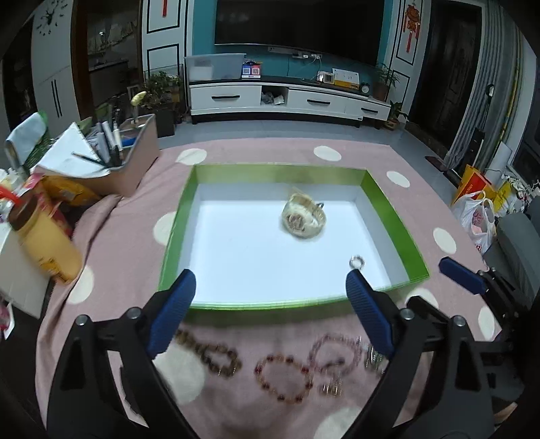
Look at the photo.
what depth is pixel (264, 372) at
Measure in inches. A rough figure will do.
6 inches
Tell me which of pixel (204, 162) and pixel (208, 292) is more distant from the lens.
Pixel (204, 162)
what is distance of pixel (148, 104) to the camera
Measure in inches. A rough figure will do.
55 inches
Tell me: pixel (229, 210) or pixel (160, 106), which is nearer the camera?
Pixel (229, 210)
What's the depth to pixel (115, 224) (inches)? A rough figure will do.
11 inches
